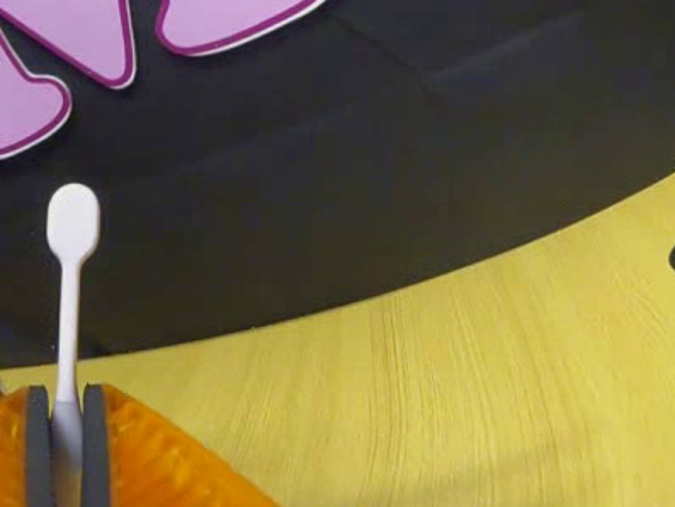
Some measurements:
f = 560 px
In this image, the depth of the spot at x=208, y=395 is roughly 19.4 in.
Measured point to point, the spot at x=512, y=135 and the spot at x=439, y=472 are 11.4 in apart.
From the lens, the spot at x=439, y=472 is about 13.3 in away.
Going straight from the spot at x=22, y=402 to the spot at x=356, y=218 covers 15.2 in.
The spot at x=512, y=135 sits 17.6 in from the camera.
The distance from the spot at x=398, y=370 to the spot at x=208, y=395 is 7.0 in.
